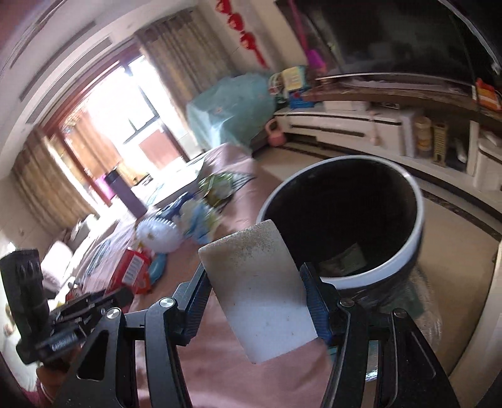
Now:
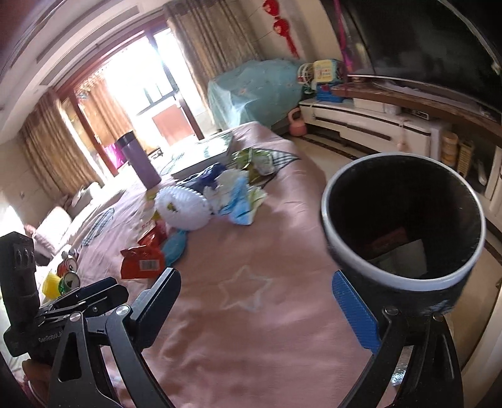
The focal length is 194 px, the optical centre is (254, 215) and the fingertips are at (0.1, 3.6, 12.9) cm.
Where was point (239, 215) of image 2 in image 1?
[199, 236]
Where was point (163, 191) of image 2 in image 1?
[143, 223]
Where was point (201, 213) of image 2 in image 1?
[173, 238]
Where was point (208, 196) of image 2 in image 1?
[177, 224]
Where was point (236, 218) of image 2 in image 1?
[197, 239]
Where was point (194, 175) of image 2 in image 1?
[168, 206]
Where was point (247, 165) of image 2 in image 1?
[207, 192]
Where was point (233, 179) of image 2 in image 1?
[192, 208]
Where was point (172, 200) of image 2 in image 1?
[149, 230]
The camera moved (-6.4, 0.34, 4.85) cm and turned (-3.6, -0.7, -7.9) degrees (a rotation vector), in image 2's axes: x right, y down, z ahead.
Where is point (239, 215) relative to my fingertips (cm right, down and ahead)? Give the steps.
Same point in image 1: (199, 236)
Lens distortion: small
With the camera's turn undone = (199, 236) rotated by (3.6, 0.7, 7.9) degrees = (200, 216)
Shift in x = 200 - 239 = -39 px
Pixels from centre = 200 - 254 = -54 px
Depth = (focal length × move right - pixels from centre × move ahead) / shift = (194 × (-6.4) - (-54) × 4.85) / (-39) = (-1241.6 - (-261.9)) / (-39) = -979.7 / (-39) = 25.1 cm
Right of the camera = (x - centre x) × depth / focal length = (239 - 254) × 25.1 / 194 = -1.9 cm
Down from the camera = (y - centre y) × depth / focal length = (215 - 215) × 25.1 / 194 = 0.0 cm
Offset = (right, down, depth) - fingertips = (-1.9, 0.0, 25.1) - (0.1, 3.6, 12.9) = (-2.0, -3.6, 12.2) cm
If I closed now, would that point be between the fingertips? no
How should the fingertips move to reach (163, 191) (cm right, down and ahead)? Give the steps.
Same point in image 1: (143, 223)
Lens distortion: too large to triangulate
Depth ≈ 24.9 cm
Right of the camera ≈ -12.8 cm
Down from the camera ≈ -3.4 cm
Offset = (right, down, depth) - fingertips = (-12.8, -3.4, 24.9) - (0.1, 3.6, 12.9) = (-12.9, -7.0, 12.0) cm
If I closed now, would that point be between the fingertips? no
